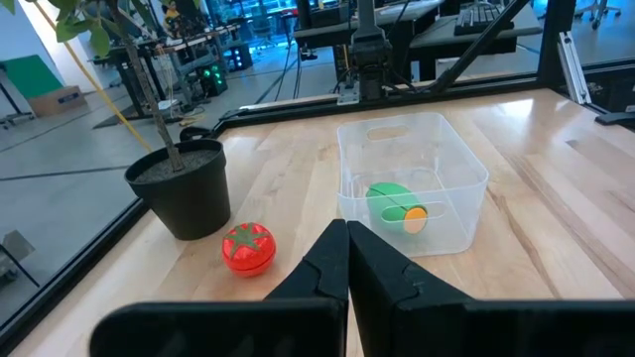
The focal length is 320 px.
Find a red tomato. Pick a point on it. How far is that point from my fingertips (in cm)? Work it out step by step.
Where the fingertips would meet: pixel (350, 237), depth ≈ 11.0 cm
Red tomato: pixel (248, 241), depth ≈ 32.3 cm
Ahead = object depth - fingertip depth = 32.3 - 11.0 = 21.3 cm
Right of the fingertips ≈ -8.2 cm
Down from the fingertips ≈ 4.1 cm
Straight-line distance = sqrt(ahead^2 + right^2 + down^2) = sqrt(21.3^2 + (-8.2)^2 + 4.1^2) = 23.2 cm
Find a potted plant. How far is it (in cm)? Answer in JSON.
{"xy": [175, 178], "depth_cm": 35.0}
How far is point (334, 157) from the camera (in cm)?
55.2
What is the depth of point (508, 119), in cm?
56.4
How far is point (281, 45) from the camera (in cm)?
502.5
